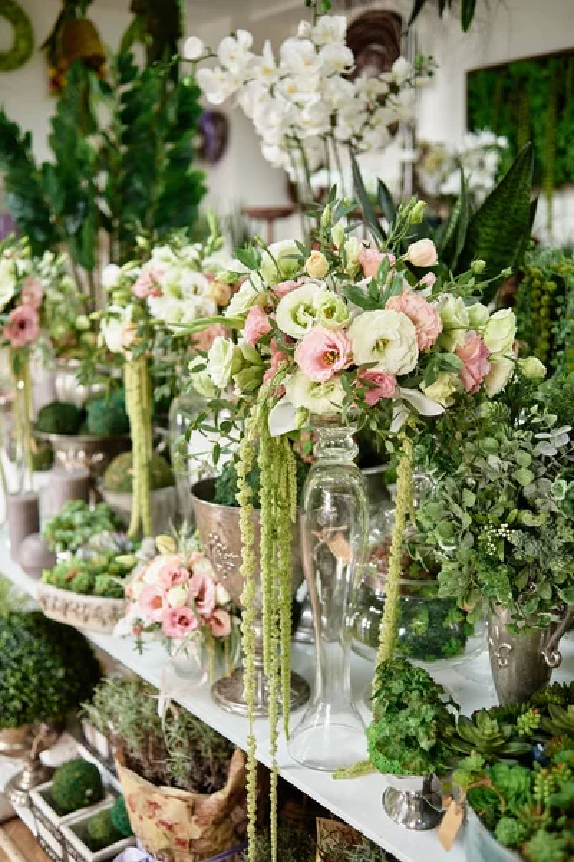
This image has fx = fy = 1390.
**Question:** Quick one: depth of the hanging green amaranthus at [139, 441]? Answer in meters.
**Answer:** about 2.275 m

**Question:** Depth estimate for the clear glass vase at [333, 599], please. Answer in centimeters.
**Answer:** about 174.8 cm

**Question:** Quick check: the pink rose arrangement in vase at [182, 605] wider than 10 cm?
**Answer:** yes

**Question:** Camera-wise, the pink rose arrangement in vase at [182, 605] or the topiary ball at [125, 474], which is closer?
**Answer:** the pink rose arrangement in vase

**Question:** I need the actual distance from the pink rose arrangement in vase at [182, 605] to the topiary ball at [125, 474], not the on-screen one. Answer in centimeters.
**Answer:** about 52.9 cm

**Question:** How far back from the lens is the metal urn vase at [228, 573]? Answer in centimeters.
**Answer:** about 187.2 cm

